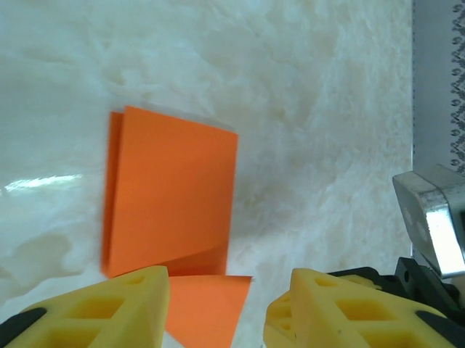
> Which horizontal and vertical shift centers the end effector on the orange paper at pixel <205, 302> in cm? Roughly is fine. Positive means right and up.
-2, -10
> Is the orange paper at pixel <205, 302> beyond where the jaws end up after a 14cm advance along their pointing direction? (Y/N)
N
